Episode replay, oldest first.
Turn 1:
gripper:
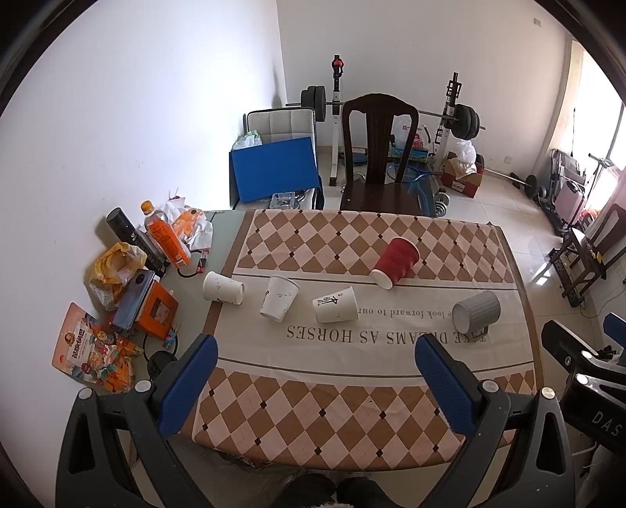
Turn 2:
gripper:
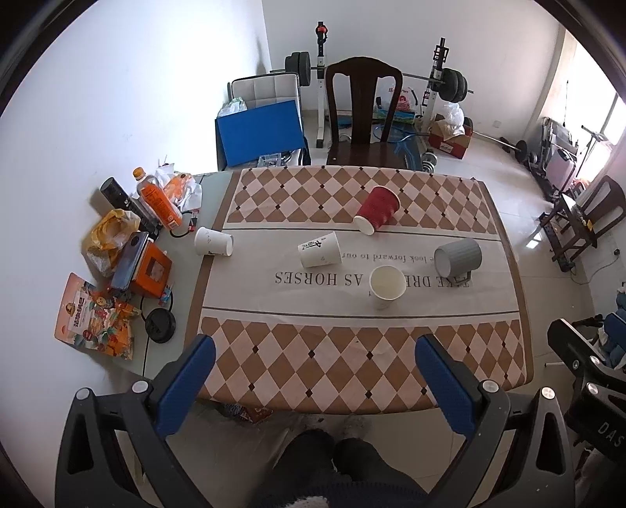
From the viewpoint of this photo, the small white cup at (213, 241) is 559 millimeters away.
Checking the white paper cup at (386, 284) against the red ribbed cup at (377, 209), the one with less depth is the white paper cup.
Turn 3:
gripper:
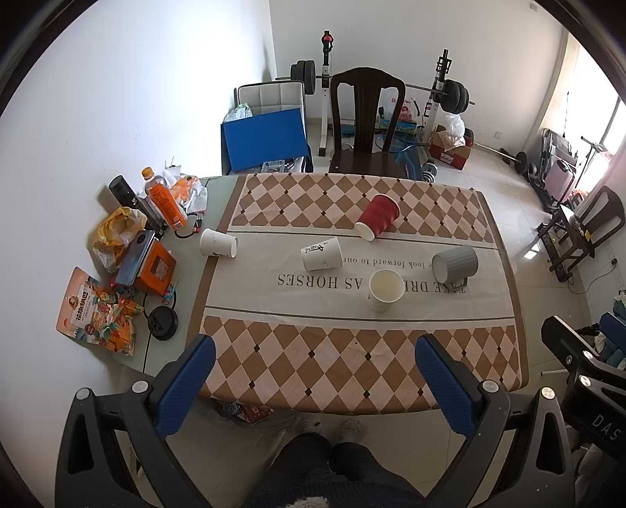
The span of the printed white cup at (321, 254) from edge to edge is 64 millimeters.
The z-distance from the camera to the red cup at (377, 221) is 593 millimeters.
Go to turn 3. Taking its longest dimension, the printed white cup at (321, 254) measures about 91 millimeters.
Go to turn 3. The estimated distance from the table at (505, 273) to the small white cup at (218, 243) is 840 millimeters.
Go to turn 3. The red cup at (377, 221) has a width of 78 millimeters.
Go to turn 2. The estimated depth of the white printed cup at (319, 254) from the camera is 531 millimeters.
